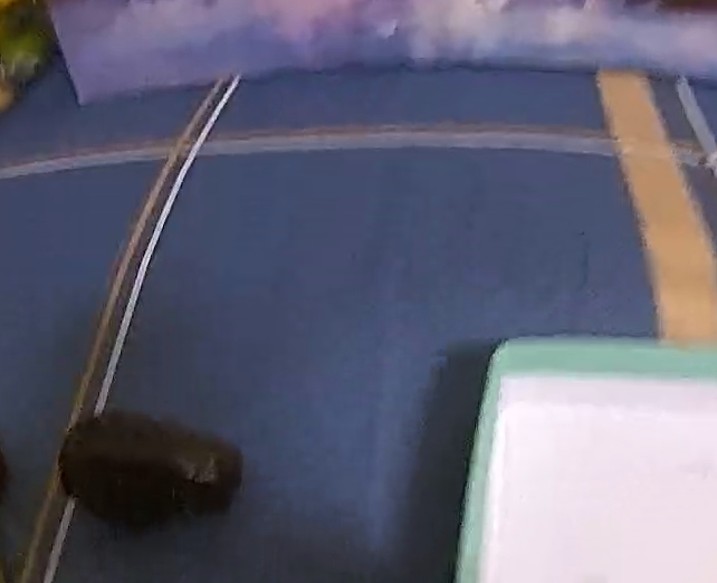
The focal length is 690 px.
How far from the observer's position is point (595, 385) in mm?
188

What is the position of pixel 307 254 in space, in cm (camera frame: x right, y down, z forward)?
(-1.9, -1.4, 25.7)

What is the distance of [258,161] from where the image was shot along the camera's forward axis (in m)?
0.30

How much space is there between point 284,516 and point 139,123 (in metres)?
0.24

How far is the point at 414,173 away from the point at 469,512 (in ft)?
0.53

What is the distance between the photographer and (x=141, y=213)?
0.29m

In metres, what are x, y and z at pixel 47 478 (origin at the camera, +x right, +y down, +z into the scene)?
(-0.105, 0.060, 0.208)

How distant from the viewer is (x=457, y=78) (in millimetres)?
332

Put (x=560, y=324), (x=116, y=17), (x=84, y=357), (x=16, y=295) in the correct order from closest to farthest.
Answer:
(x=560, y=324), (x=84, y=357), (x=16, y=295), (x=116, y=17)

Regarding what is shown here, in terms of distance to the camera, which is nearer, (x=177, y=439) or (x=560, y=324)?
(x=177, y=439)

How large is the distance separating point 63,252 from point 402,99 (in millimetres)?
170

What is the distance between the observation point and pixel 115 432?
0.18m

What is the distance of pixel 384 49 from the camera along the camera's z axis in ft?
1.12

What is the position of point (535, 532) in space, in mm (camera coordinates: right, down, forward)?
(49, 63, 174)

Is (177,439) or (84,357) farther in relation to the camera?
(84,357)

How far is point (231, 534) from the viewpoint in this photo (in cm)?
18.8

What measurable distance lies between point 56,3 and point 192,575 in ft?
1.05

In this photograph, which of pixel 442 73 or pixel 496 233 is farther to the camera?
pixel 442 73

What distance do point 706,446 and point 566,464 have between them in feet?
0.15

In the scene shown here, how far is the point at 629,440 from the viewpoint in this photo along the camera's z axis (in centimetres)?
18.8

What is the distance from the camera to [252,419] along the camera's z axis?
212mm

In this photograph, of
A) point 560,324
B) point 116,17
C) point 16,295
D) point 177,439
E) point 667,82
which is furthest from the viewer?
point 116,17

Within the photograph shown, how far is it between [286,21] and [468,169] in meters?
0.14
